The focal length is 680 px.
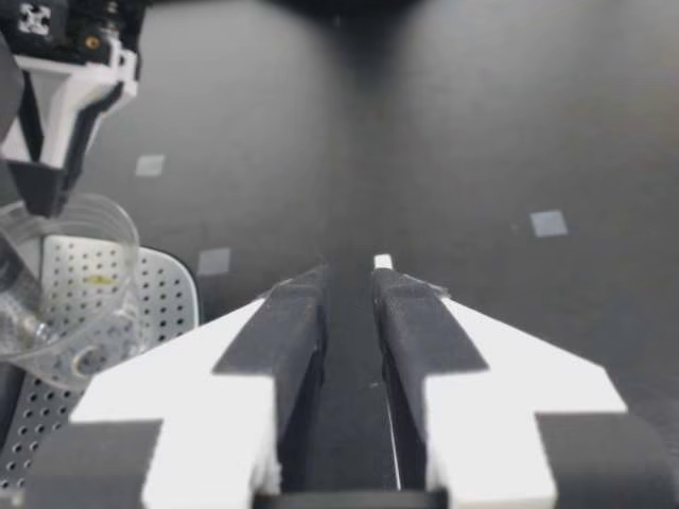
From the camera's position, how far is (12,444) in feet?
1.12

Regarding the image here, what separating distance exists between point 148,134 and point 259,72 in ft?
0.33

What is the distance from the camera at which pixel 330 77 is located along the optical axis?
52.1cm

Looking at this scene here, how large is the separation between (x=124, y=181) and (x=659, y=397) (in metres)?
0.37

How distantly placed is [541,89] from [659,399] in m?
0.24

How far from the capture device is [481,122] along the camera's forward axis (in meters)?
0.48

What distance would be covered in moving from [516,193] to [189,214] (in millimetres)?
216

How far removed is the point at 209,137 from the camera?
0.49 meters

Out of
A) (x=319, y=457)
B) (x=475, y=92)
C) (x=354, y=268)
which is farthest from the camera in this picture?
(x=475, y=92)

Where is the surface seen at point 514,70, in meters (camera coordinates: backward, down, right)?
(-0.509, -0.136, 0.115)

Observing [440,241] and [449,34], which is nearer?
[440,241]

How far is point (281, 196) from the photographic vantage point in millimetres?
455

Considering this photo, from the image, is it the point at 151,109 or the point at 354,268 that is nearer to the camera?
the point at 354,268

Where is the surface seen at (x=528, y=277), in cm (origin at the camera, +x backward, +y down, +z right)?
(-40.3, 1.6, 10.0)

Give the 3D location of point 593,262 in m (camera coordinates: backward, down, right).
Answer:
(-0.405, 0.007, 0.139)

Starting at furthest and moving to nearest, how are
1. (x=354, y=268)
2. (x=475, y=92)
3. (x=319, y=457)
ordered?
(x=475, y=92), (x=354, y=268), (x=319, y=457)

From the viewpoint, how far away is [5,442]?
0.34 m

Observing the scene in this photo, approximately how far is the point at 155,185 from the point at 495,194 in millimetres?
232

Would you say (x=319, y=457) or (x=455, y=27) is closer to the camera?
(x=319, y=457)

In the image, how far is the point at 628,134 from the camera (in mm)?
462

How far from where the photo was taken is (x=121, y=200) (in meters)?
0.46

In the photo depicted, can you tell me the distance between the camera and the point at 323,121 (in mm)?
494

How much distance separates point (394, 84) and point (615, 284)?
0.733ft
